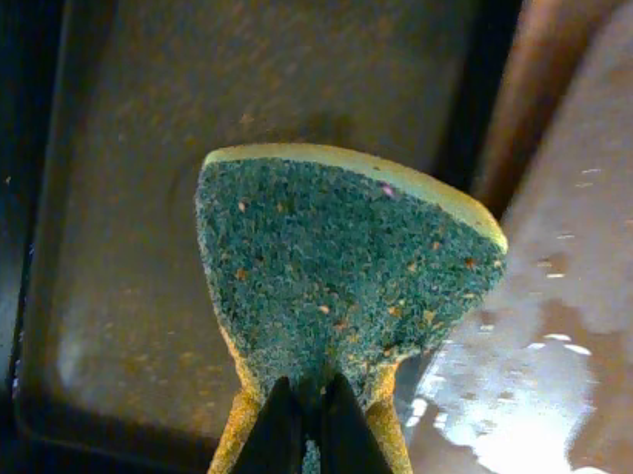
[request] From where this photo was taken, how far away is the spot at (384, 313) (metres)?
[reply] around 0.092 metres
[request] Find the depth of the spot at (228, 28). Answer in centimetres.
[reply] around 21.3 centimetres
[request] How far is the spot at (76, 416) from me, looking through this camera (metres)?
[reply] around 0.251 metres
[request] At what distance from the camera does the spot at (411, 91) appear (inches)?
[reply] around 8.5 inches
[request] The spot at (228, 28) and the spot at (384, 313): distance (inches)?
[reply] around 6.6 inches
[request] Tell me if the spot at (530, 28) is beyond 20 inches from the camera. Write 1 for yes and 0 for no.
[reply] 0
